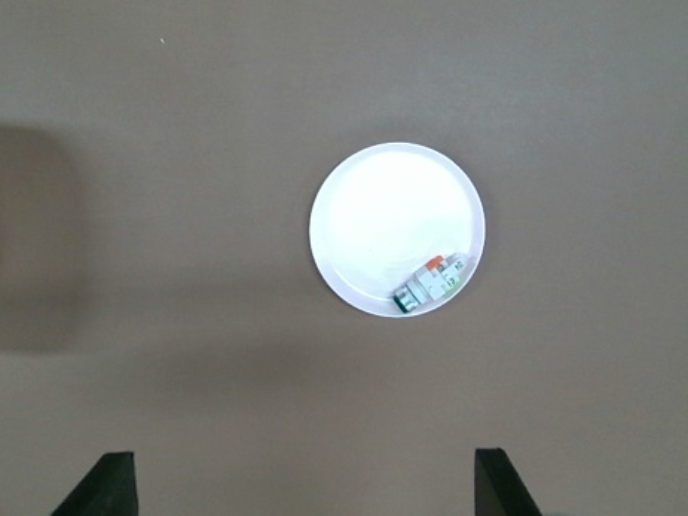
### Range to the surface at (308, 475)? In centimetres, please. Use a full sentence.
The camera sees the surface at (308, 475) at a depth of 66.6 centimetres.

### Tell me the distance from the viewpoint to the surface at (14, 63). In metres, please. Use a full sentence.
The surface at (14, 63) lies at roughly 0.614 metres from the camera.

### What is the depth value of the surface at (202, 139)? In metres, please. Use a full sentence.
The camera is separated from the surface at (202, 139) by 0.619 metres.

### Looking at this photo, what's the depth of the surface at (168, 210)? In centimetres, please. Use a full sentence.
The distance from the camera to the surface at (168, 210) is 63.0 centimetres.

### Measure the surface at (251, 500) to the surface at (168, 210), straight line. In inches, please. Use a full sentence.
Between the surface at (251, 500) and the surface at (168, 210), the distance is 13.7 inches.

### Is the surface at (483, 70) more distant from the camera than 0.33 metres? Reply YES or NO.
YES

